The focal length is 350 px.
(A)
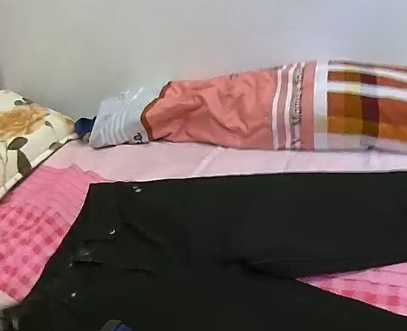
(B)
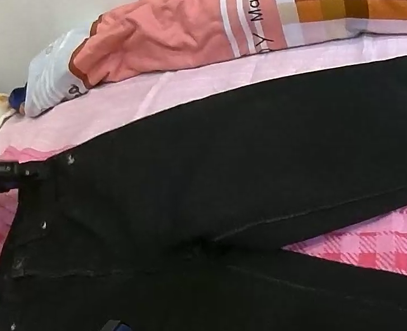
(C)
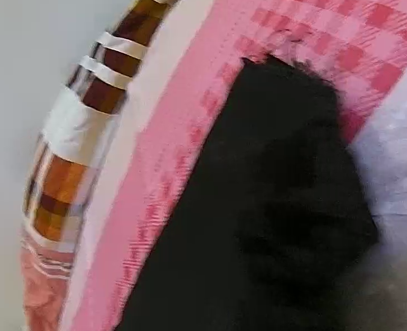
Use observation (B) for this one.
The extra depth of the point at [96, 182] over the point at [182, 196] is 59 millimetres.
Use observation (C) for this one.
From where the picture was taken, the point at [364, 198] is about 109 millimetres away.
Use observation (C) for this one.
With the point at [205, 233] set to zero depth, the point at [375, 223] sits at -78 millimetres.
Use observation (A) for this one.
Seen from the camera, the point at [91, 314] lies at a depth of 293 millimetres.
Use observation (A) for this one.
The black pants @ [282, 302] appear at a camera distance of 281 millimetres.
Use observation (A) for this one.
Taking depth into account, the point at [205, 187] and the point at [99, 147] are 347 millimetres apart.
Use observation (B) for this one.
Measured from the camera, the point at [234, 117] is 343 millimetres away.
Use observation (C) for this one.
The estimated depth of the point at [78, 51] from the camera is 659 millimetres.
